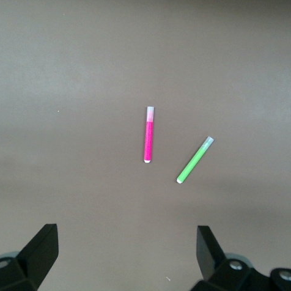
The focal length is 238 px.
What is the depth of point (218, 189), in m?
0.58
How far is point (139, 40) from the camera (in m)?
0.54
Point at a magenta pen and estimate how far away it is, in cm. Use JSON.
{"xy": [149, 135], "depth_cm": 56.4}
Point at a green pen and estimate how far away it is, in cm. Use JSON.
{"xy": [195, 160], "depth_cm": 56.6}
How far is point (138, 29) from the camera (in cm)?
53.8
